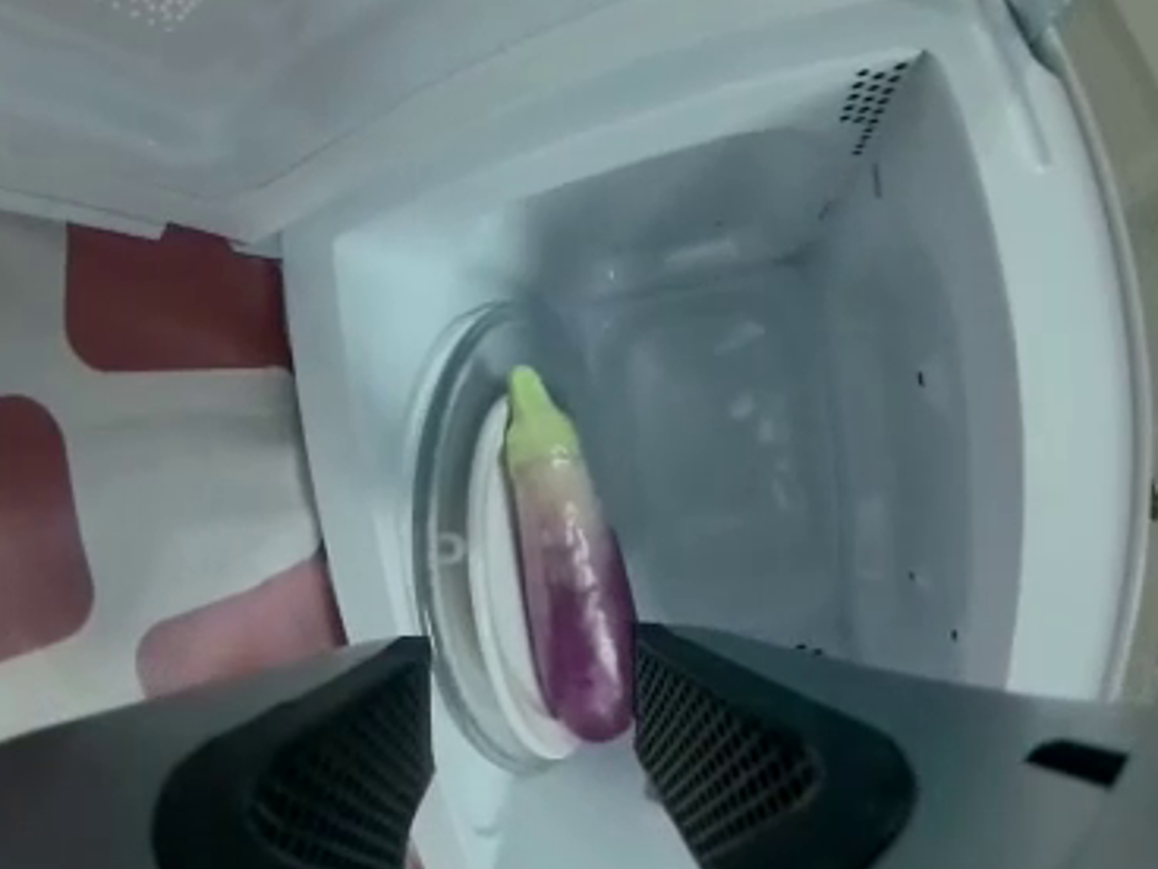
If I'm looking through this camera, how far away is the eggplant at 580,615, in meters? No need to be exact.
Its depth is about 0.19 m.
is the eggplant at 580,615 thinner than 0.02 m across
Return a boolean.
False
